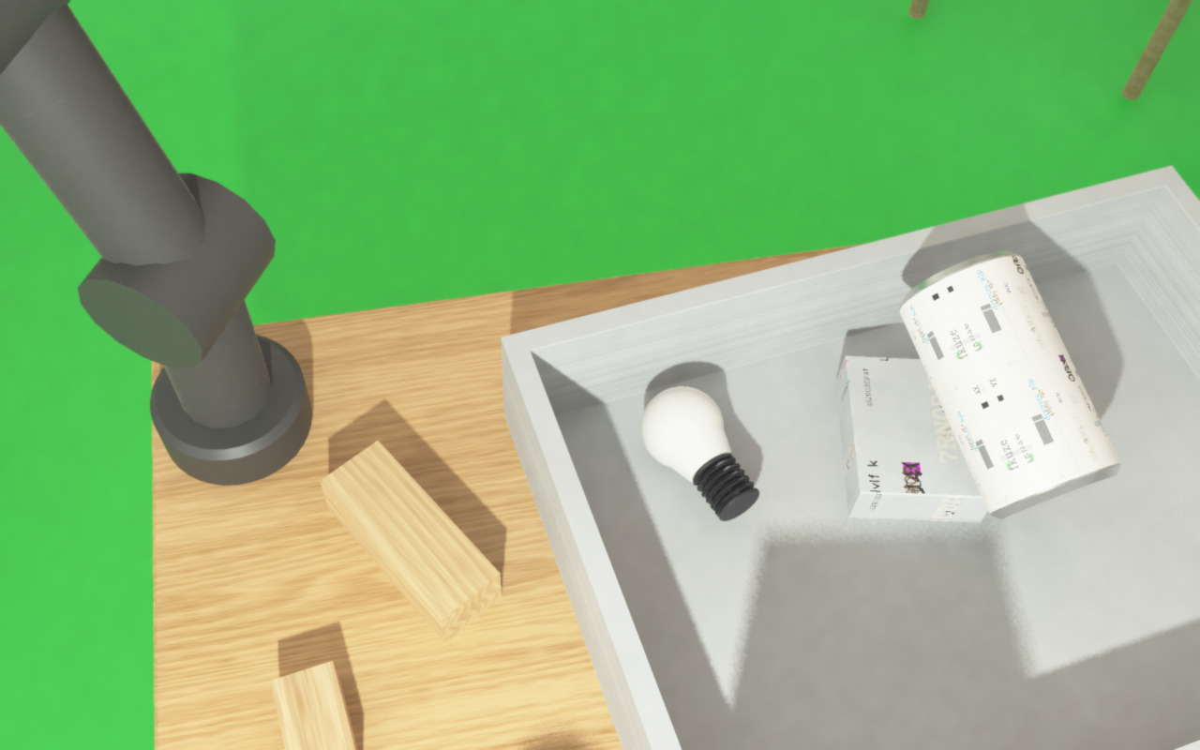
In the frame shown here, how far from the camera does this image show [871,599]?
63.5cm

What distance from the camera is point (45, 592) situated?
150.8cm

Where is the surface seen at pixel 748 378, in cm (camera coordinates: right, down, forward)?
(8.4, 0.2, 70.6)

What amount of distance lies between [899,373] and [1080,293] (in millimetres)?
154

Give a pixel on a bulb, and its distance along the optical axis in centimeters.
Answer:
(697, 448), 63.7 centimeters

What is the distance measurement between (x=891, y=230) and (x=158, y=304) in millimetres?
1507

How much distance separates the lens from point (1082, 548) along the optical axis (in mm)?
656

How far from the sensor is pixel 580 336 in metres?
0.629

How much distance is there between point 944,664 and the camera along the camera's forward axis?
0.618 metres

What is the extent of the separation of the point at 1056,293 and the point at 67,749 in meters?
1.194

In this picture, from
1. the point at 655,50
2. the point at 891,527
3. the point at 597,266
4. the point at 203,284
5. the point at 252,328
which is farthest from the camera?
the point at 655,50

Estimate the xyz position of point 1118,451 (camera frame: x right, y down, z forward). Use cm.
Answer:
(28.8, 4.2, 69.0)

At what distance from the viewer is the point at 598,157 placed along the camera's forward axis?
193.6 centimetres

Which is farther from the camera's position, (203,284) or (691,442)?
(691,442)

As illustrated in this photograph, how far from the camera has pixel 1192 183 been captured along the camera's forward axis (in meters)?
1.962

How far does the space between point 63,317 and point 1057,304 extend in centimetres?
141.8

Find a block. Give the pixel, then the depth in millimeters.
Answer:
(412, 541), 611 millimeters

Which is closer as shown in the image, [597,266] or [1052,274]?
[1052,274]

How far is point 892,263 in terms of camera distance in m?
0.673
